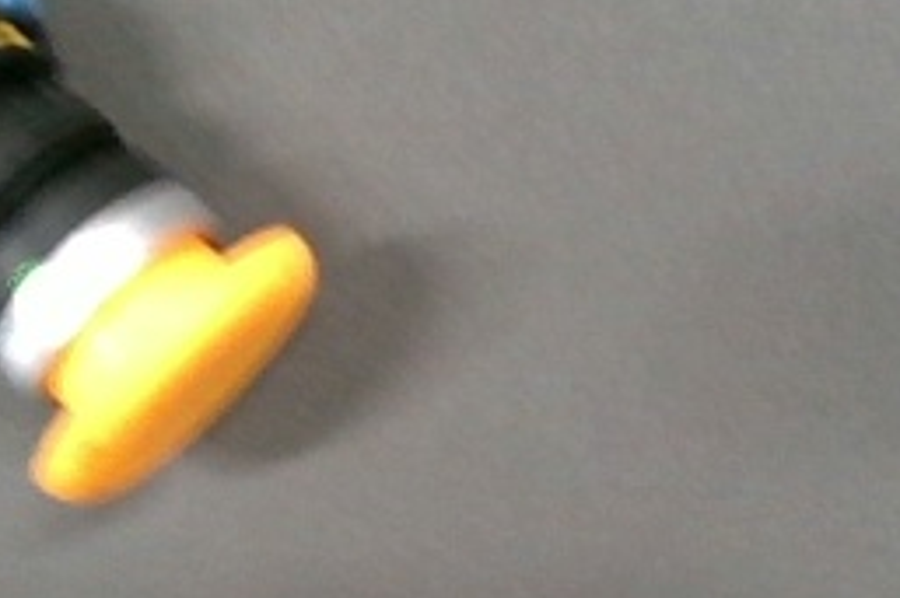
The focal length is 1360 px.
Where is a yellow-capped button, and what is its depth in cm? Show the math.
Pixel: (194, 326)
Endpoints: (38, 482), (288, 232)
Size in pixels = √((288 - 38)² + (482 - 232)²) = 354 px
Real size ≈ 3.9 cm
Depth = focal length × real size / size in pixels = 1360 × 3.9 / 354 = 15.0 cm
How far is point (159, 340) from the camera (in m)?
0.14
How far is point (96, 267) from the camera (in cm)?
14.0
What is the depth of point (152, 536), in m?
0.17
